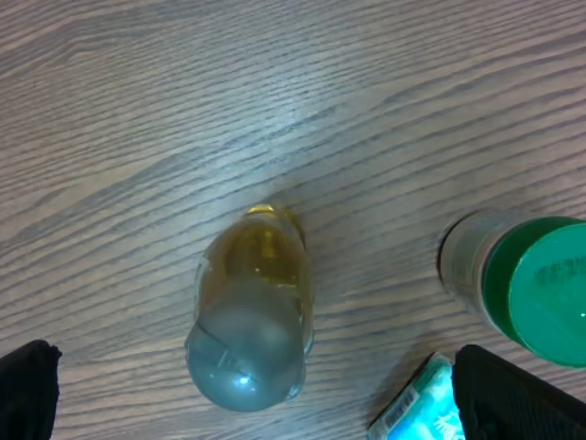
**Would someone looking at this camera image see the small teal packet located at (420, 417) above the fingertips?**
No.

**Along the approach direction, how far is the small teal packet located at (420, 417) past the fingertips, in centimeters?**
9.6 cm.

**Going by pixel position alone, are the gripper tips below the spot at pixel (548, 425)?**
No.

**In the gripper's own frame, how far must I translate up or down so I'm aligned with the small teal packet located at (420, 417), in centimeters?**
13.8 cm down.

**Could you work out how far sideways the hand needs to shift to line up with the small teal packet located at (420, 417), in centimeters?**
9.5 cm right.

